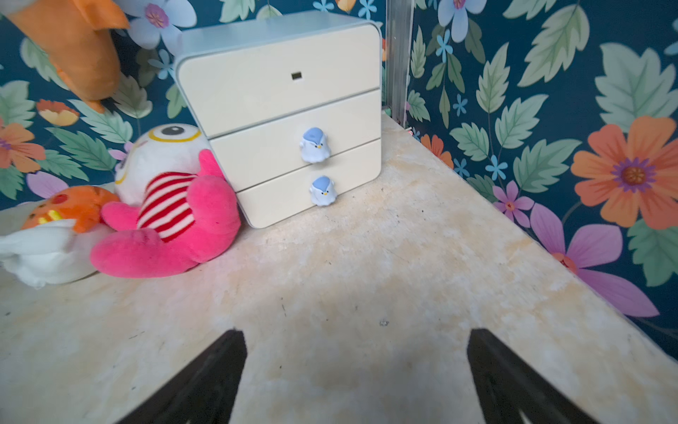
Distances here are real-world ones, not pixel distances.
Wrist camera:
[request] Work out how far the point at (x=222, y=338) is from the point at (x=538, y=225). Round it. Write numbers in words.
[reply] Thirty-four centimetres
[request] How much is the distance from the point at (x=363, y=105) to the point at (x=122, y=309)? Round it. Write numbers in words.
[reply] Thirty centimetres
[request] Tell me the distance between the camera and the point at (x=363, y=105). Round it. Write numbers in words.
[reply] Twenty-five centimetres
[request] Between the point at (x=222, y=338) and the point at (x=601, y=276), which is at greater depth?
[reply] The point at (x=601, y=276)
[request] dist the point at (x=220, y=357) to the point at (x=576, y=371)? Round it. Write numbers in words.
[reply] Twenty-three centimetres
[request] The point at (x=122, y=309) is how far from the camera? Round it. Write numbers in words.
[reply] Twenty-two centimetres
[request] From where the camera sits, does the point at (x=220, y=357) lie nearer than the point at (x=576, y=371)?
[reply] Yes
